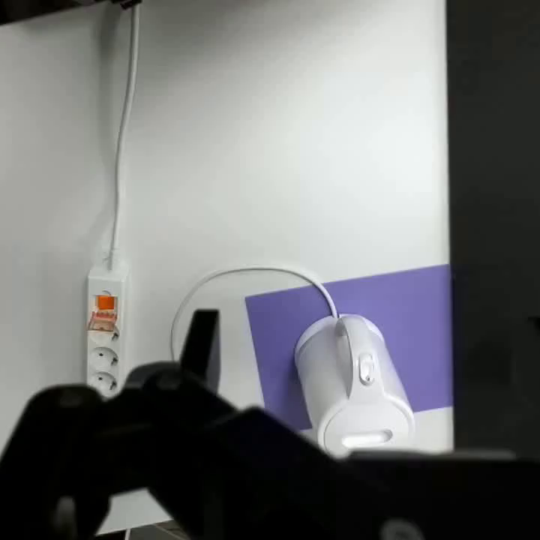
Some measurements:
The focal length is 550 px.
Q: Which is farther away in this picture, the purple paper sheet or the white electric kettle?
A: Checking the purple paper sheet against the white electric kettle, the farther from the camera turns out to be the purple paper sheet.
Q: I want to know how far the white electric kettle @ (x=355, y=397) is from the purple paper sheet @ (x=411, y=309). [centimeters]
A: From the white electric kettle @ (x=355, y=397) to the purple paper sheet @ (x=411, y=309) it is 21.3 cm.
